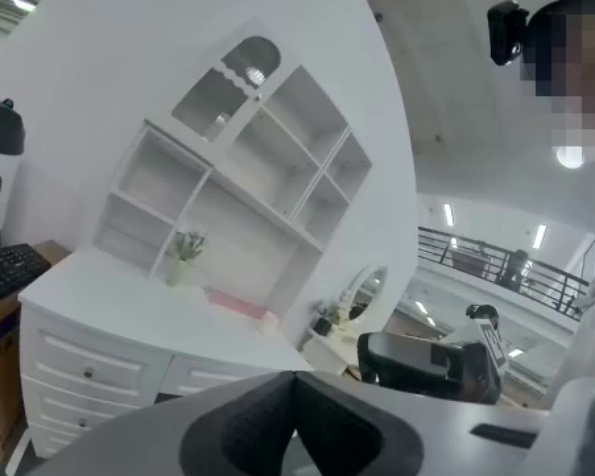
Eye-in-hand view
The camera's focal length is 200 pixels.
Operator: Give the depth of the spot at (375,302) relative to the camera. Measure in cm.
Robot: ~190.8 cm
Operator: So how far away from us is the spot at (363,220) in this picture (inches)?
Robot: ~60.9 in
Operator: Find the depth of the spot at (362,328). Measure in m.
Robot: ~1.873 m
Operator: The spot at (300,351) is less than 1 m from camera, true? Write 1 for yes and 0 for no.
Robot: 0
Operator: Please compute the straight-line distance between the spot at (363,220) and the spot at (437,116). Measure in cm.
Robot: ~408.8 cm
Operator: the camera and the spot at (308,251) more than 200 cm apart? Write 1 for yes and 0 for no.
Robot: 0
